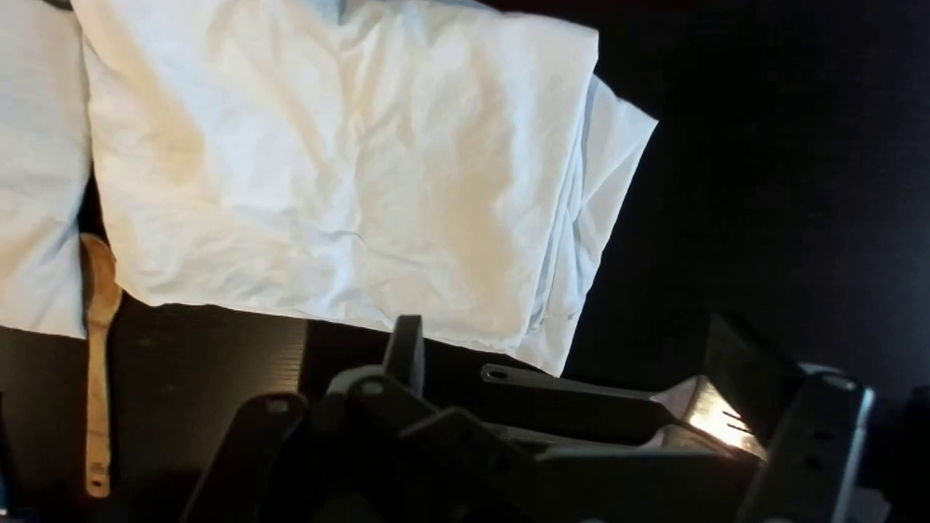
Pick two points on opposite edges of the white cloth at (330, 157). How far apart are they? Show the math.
Real size ~ 38.5 cm
Edges: (90, 117), (618, 207)
Size in pixels = sqrt((618 - 90)**2 + (207 - 117)**2) = 536 px
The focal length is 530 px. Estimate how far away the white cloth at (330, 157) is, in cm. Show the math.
Distance = focal length * real size / size in pixels = 530 * 38.5 / 536 = 38.1 cm
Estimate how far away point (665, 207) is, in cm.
40.9
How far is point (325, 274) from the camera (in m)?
0.412
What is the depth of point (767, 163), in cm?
39.0
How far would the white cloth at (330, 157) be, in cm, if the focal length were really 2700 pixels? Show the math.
Distance = focal length * real size / size in pixels = 2700 * 38.5 / 536 = 193.9 cm
